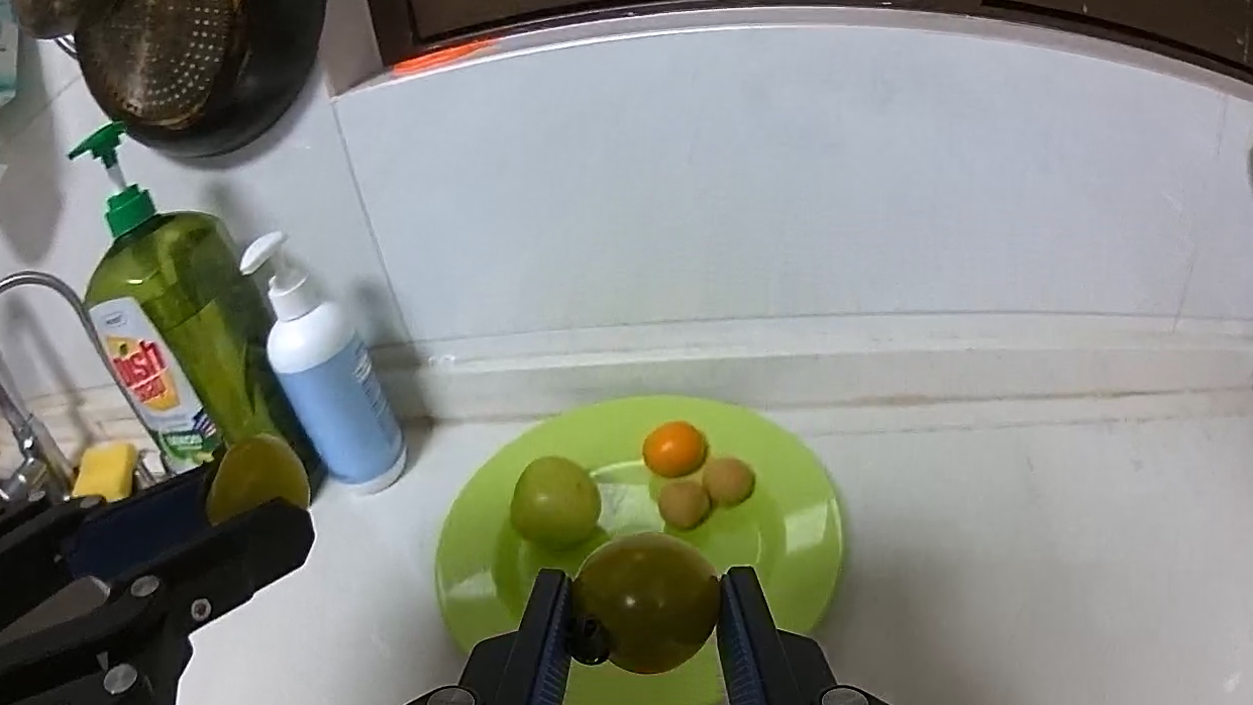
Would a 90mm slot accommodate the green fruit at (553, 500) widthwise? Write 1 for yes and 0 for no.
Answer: 1
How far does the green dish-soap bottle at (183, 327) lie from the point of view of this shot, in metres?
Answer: Maybe 0.291m.
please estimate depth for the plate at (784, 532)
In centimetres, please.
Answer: About 32.3cm from the camera.
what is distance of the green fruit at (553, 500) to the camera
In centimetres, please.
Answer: Approximately 32.3cm.
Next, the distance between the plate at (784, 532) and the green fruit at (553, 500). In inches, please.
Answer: They're about 4.9in apart.
